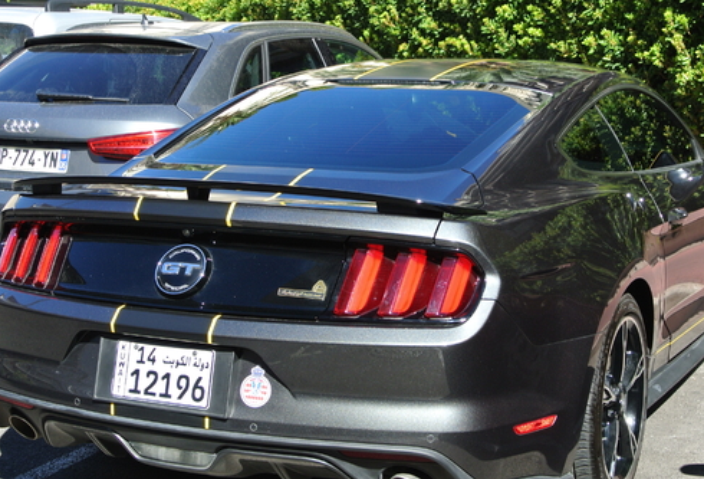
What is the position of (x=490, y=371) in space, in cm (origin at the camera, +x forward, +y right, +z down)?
(310, 39, 37)

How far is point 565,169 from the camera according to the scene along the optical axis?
3.84 meters

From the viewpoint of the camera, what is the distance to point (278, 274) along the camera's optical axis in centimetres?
322

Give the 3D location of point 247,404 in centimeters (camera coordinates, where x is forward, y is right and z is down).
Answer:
(318, -30, 48)

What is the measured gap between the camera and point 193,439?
3.24 meters

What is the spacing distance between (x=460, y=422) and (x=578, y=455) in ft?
2.28

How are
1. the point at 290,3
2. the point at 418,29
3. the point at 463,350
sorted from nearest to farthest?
the point at 463,350 < the point at 418,29 < the point at 290,3

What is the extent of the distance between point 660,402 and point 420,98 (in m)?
1.98

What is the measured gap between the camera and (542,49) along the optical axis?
31.4ft

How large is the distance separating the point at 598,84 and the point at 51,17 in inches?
178

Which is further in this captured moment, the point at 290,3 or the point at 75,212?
the point at 290,3

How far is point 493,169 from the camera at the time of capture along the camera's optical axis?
3.54m

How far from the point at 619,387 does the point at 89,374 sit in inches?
72.3

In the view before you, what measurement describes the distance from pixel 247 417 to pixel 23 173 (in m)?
3.27

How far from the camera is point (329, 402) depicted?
3.12m

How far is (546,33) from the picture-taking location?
9488 millimetres

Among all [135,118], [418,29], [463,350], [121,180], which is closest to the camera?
[463,350]

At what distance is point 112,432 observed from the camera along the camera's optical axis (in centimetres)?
337

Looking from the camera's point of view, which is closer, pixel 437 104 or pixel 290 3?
pixel 437 104

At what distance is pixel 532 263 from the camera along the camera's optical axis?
10.7ft

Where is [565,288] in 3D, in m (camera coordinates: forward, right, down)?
(3.39, 0.66, 0.15)

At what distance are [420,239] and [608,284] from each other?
2.85 ft
